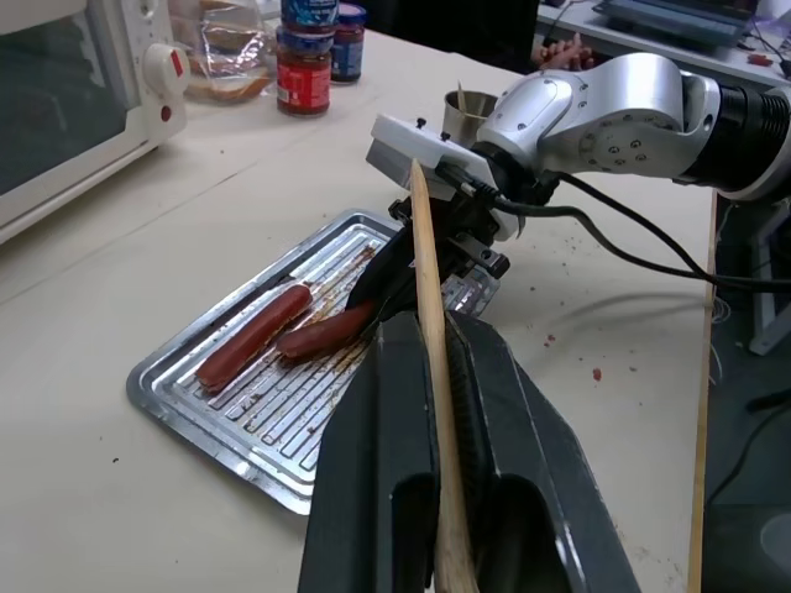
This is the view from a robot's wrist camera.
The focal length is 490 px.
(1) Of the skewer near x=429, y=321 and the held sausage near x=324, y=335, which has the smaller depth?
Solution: The skewer.
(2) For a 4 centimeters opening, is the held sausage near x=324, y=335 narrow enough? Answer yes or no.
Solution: Yes.
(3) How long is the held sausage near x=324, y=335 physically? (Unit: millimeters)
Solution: About 59 millimeters.
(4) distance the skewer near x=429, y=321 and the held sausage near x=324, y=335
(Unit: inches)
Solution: About 8 inches.
